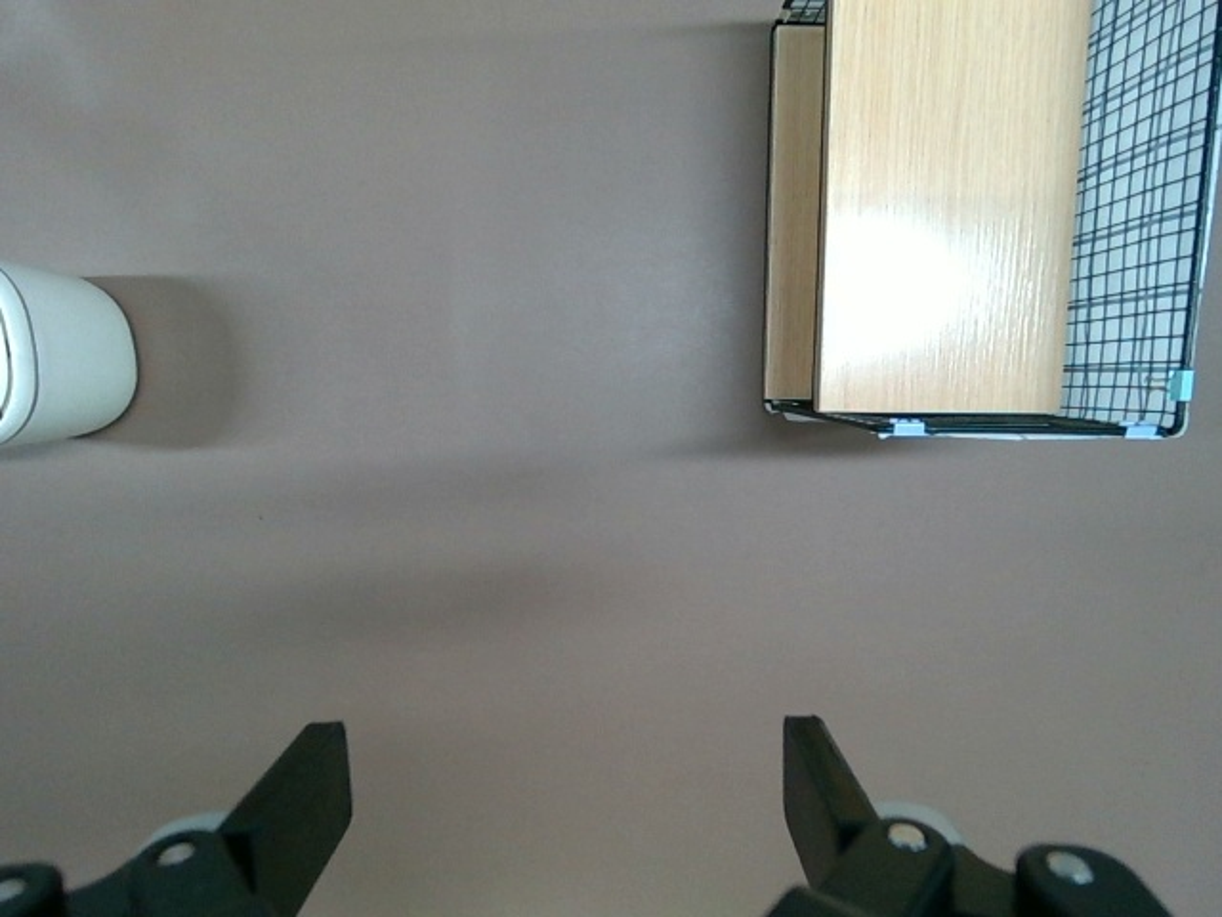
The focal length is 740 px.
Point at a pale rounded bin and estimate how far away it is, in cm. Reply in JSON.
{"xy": [69, 352], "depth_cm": 50.0}
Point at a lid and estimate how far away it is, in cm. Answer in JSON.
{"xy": [20, 362], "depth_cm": 46.1}
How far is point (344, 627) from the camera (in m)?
0.630
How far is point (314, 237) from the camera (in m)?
0.584
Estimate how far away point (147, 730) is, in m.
0.636
